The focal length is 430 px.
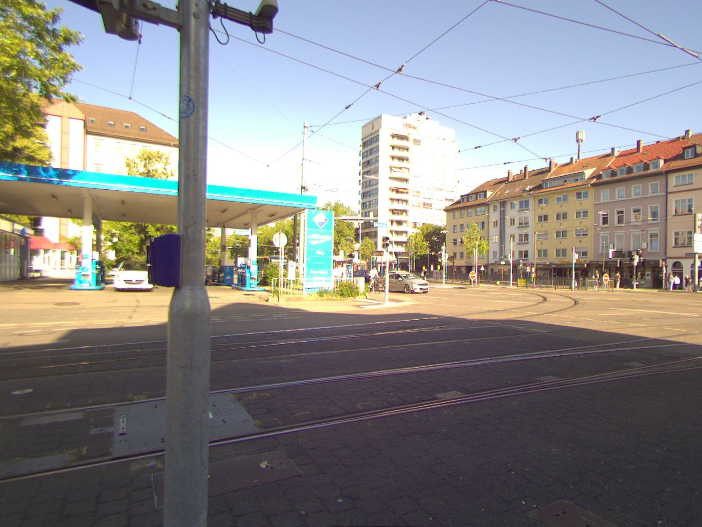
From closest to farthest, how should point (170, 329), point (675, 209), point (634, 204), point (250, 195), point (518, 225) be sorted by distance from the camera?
point (170, 329), point (250, 195), point (675, 209), point (634, 204), point (518, 225)

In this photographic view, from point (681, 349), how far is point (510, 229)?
7197 centimetres

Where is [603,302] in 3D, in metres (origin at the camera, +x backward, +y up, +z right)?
(-17.45, -1.58, 10.57)

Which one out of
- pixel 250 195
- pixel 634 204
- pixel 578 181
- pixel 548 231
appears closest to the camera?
pixel 250 195

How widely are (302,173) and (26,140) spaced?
106 feet

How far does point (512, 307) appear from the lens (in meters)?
15.0

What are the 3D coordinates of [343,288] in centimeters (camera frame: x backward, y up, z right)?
(-1962, -111, -33)

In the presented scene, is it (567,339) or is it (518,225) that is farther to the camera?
(518,225)

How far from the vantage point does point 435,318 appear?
456 inches

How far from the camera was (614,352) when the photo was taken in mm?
6924

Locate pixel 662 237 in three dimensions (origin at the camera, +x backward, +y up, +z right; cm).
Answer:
(-5253, 314, 3963)

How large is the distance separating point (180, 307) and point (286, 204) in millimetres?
11081

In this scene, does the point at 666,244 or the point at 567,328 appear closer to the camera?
the point at 567,328

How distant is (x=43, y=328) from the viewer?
10210mm

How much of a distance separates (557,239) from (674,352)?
6564 cm

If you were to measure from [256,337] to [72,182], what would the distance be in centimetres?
1582

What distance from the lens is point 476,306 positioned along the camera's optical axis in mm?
15392

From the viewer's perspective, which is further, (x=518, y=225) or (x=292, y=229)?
(x=518, y=225)

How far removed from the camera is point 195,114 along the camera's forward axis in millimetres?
1687

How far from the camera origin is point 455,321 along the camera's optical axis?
1099 cm

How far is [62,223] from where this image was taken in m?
50.3

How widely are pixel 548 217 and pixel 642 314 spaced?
2354 inches

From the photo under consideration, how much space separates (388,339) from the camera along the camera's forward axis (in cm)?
812
